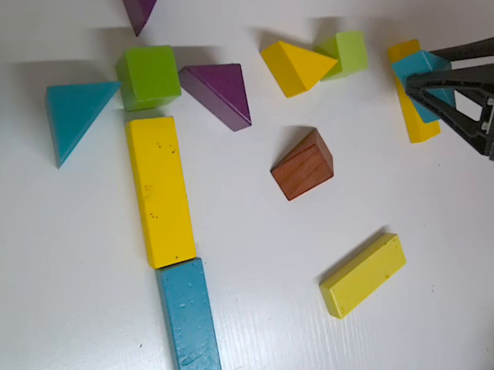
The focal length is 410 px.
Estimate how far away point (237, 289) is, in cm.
30.4
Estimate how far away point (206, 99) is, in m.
0.282
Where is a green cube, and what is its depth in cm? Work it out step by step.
Position in the image: (148, 75)
Opposite edges: (121, 82), (177, 71)
Size in pixels = sqrt((177 - 121)**2 + (82 - 71)**2) = 57 px
Actual size ~ 3.4 cm
Distance from the camera = focal length * actual size / size in pixels = 410 * 3.4 / 57 = 24.5 cm
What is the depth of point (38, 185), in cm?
24.1
